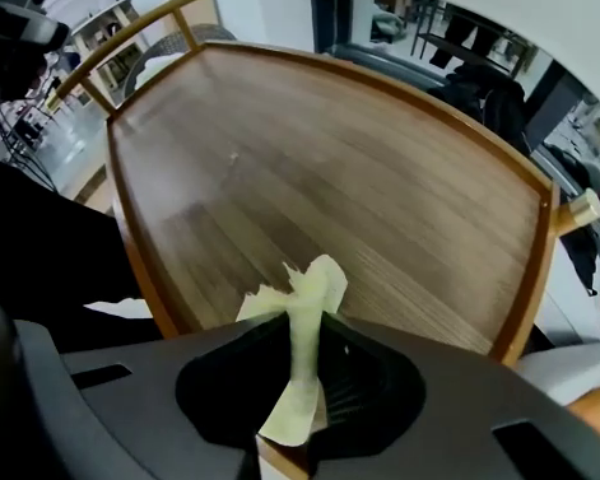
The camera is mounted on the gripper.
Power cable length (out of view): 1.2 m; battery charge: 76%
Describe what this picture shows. A dark gripper holds a crumpled, pale yellow-green piece of material over a wooden surface with a raised rim, in a cluttered room.
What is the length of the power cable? 1.2 m
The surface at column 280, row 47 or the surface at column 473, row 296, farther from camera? surface at column 280, row 47
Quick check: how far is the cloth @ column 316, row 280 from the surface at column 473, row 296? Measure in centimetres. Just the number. 11.6
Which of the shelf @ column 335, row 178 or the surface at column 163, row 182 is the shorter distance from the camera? shelf @ column 335, row 178
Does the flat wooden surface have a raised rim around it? Yes, it does.
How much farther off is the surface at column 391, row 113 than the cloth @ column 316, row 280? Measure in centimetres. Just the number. 2.9
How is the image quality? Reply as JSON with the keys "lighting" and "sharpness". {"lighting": "bright indoor light", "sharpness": "slightly soft"}
